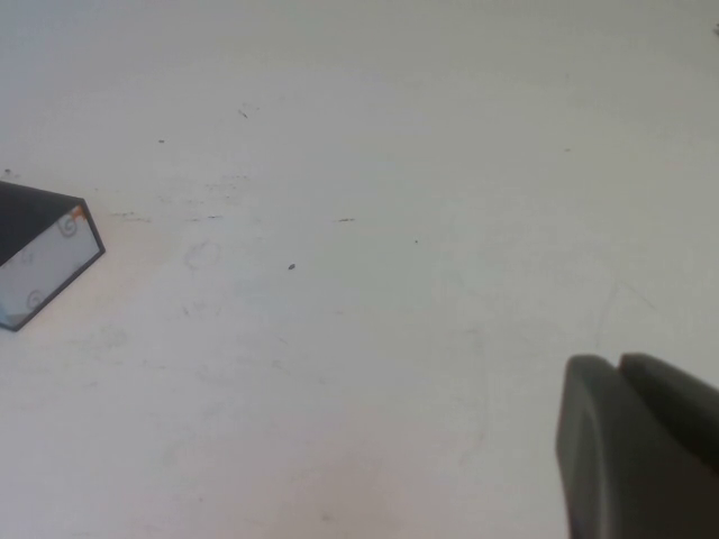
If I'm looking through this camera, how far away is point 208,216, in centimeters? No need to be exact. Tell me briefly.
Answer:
The camera sees point 208,216 at a depth of 41cm.
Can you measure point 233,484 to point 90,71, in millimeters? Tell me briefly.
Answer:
Measured point to point, point 233,484 and point 90,71 are 457mm apart.
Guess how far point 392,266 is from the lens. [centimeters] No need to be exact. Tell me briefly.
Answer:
Point 392,266 lies at roughly 35cm from the camera.
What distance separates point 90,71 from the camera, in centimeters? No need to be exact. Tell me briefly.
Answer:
From the lens, point 90,71 is about 59cm away.
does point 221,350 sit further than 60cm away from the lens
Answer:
no
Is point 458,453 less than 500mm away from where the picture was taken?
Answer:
yes
